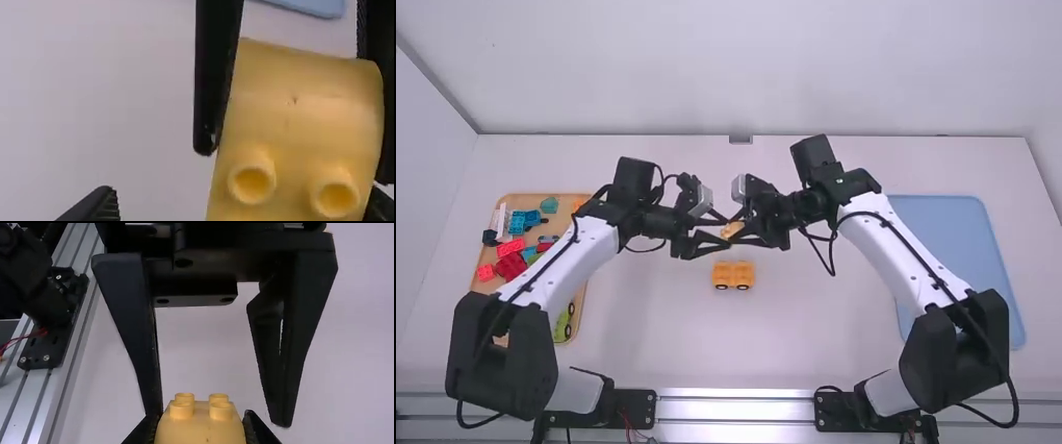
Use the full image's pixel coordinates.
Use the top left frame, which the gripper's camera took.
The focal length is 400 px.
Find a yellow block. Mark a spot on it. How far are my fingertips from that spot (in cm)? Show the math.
Where the fingertips would meet: at (234, 205), depth ≈ 9.5 cm
Yellow block: at (300, 149), depth ≈ 7.7 cm
Ahead = object depth - fingertip depth = 7.7 - 9.5 = -1.8 cm
Right of the fingertips ≈ 1.3 cm
Down from the fingertips ≈ -1.7 cm
Straight-line distance = √(ahead² + right² + down²) = √((-1.8)² + 1.3² + (-1.7)²) = 2.8 cm
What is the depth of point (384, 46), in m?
0.095
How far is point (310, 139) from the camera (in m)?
0.077
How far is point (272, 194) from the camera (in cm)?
7.9
